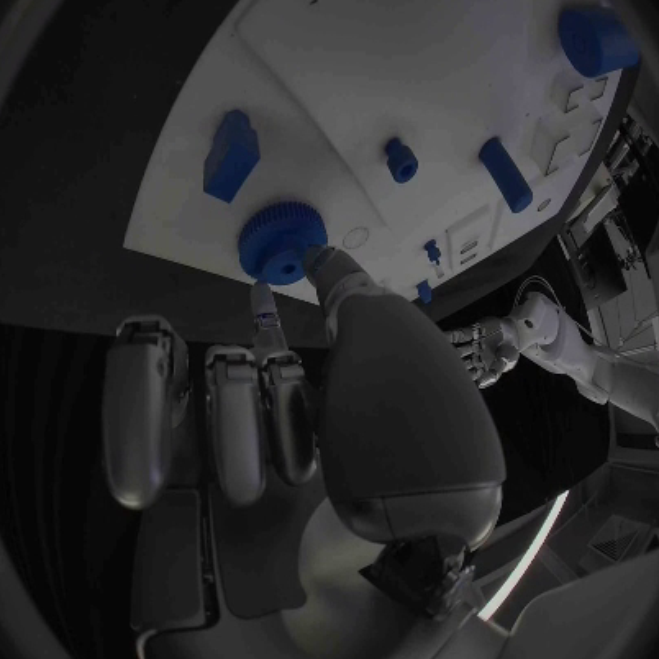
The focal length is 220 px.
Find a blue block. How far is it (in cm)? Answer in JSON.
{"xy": [235, 153], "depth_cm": 6.2}
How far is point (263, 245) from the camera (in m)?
0.126
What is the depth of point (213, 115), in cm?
6.8
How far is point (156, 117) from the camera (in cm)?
6.1
